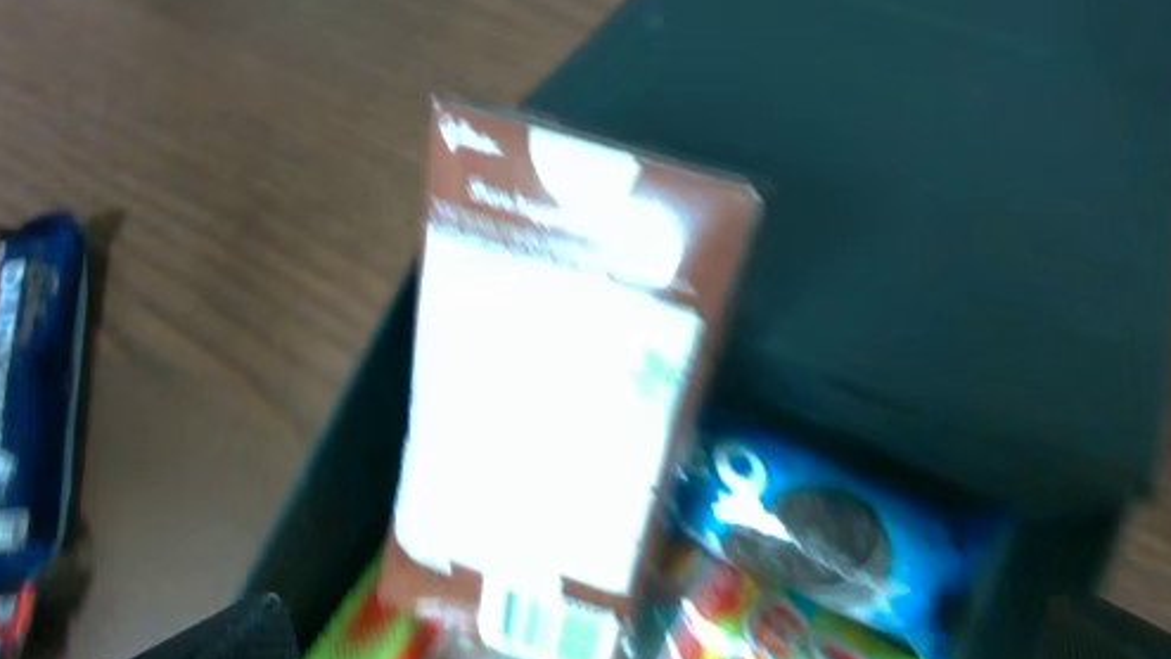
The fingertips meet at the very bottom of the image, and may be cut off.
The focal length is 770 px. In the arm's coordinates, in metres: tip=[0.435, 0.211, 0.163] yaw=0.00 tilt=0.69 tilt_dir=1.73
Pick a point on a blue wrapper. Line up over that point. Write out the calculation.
Blue wrapper: pixel (29, 404)
Where the gripper would land: (717, 607)
Error right in the image ≈ -0.261 m
Error up in the image ≈ 0.069 m
Image right, in the arm's axes = (cos(yaw), sin(yaw)) = (cos(0.00), sin(0.00)) = (1.000, 0.000)
Image up, in the arm's axes = (-sin(yaw), cos(yaw)) = (0.000, 1.000)
Move = error right × image right + error up × image up = -0.261 × (1.000, 0.000) + 0.069 × (0.000, 1.000) = (-0.261, 0.069) m
New position = tip + move = (0.435, 0.211) + (-0.261, 0.069) = (0.174, 0.280) m
Distance to move = √((-0.261)² + 0.069²) = 0.270 m
Already lined up (within 0.02 m)? 0.270 ≥ 0.02, so no
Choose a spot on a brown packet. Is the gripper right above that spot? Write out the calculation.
Brown packet: pixel (586, 233)
Where the gripper would land: (717, 607)
Error right in the image ≈ -0.023 m
Error up in the image ≈ 0.081 m
Image right, in the arm's axes = (cos(yaw), sin(yaw)) = (cos(0.00), sin(0.00)) = (1.000, 0.000)
Image up, in the arm's axes = (-sin(yaw), cos(yaw)) = (0.000, 1.000)
Move = error right × image right + error up × image up = -0.023 × (1.000, 0.000) + 0.081 × (0.000, 1.000) = (-0.023, 0.081) m
New position = tip + move = (0.435, 0.211) + (-0.023, 0.081) = (0.412, 0.292) m
Distance to move = √((-0.023)² + 0.081²) = 0.084 m
Lined up (within 0.02 m)? 0.084 ≥ 0.02, so no
